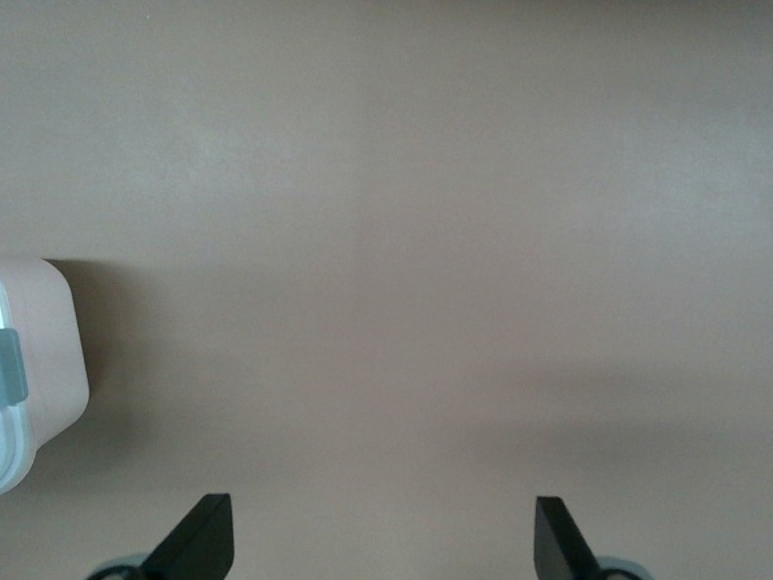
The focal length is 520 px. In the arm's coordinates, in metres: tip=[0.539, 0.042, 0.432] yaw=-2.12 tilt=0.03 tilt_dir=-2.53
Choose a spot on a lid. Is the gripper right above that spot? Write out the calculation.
Lid: pixel (12, 432)
Going straight down, the gripper lands at: (399, 326)
Offset right in the picture ≈ -0.337 m
Offset up in the picture ≈ -0.068 m
Picture right, in the arm's axes = (cos(yaw), sin(yaw)) = (cos(-2.12), sin(-2.12)) = (-0.522, -0.853)
Picture up, in the arm's axes = (-sin(yaw), cos(yaw)) = (0.853, -0.522)
Move = offset right * picture right + offset up * picture up = -0.337 * (-0.522, -0.853) + (-0.068) * (0.853, -0.522) = (0.118, 0.323) m
Goal = tip + move = (0.539, 0.042) + (0.118, 0.323) = (0.657, 0.365) m
Length of the move = sqrt(0.118^2 + 0.323^2) = 0.344 m
Lined up (within 0.02 m)? 0.344 >= 0.02, so no
